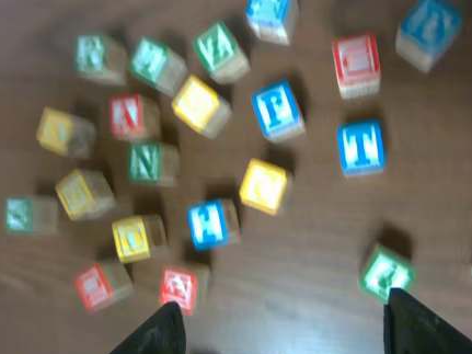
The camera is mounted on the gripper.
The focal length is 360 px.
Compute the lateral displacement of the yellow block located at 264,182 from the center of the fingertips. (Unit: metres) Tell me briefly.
0.01 meters to the left.
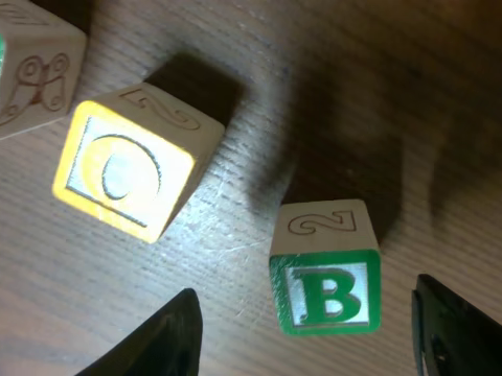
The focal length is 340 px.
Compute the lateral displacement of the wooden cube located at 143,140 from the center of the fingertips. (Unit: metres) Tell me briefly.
0.04 meters to the left.
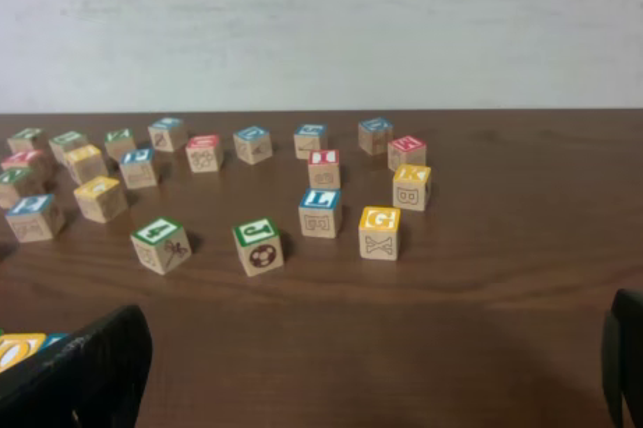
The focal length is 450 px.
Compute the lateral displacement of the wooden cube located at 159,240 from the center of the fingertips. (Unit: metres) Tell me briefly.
0.16 meters to the left.
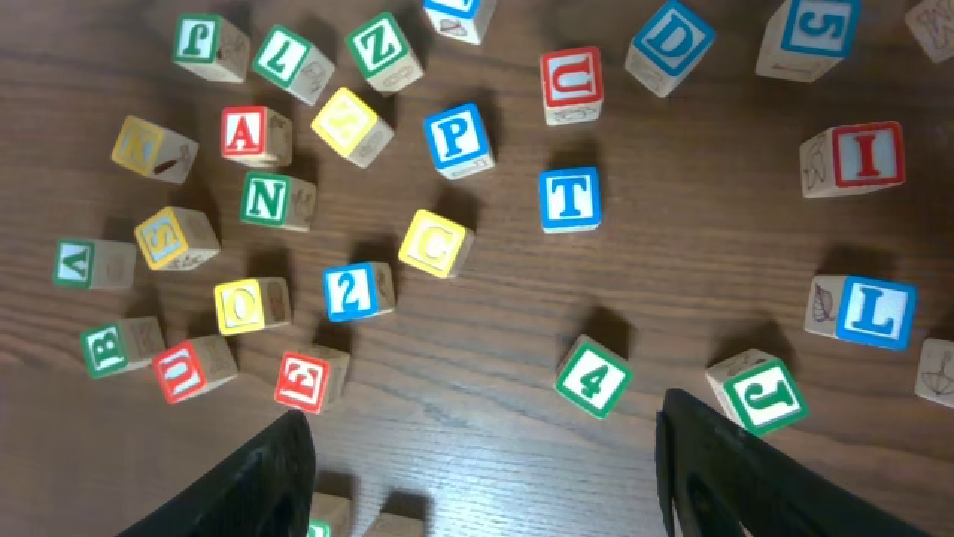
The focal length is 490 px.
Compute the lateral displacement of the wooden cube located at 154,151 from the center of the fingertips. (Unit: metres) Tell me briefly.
0.20 meters to the left.
